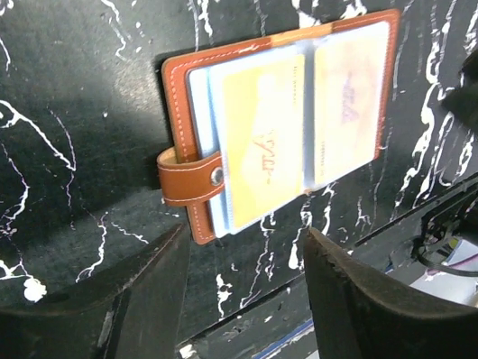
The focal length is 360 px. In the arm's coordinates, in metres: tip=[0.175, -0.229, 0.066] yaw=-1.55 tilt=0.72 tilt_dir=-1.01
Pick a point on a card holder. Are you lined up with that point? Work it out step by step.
Card holder: at (190, 172)
Spot straight below the gripper: (207, 201)
Gap right in the picture ≈ -0.007 m
Gap up in the picture ≈ 0.017 m
Picture right, in the arm's axes = (cos(yaw), sin(yaw)) = (cos(-1.55), sin(-1.55)) = (0.021, -1.000)
Picture up, in the arm's axes = (-sin(yaw), cos(yaw)) = (1.000, 0.021)
Move = gap right × picture right + gap up × picture up = -0.007 × (0.021, -1.000) + 0.017 × (1.000, 0.021) = (0.017, 0.007) m
Target = tip + move = (0.175, -0.229) + (0.017, 0.007) = (0.192, -0.222) m
Distance to move = √(0.017² + 0.007²) = 0.018 m
Lined up (within 0.02 m)? 0.018 < 0.02, so yes
